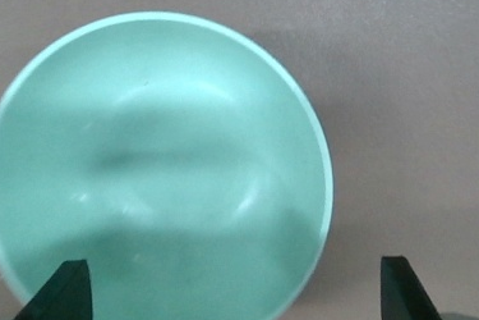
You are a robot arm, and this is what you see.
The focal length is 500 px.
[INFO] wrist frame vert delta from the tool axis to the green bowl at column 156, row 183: 0.3 inches up
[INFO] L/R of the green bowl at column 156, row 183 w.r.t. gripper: left
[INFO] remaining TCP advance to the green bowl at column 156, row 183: 2.6 inches
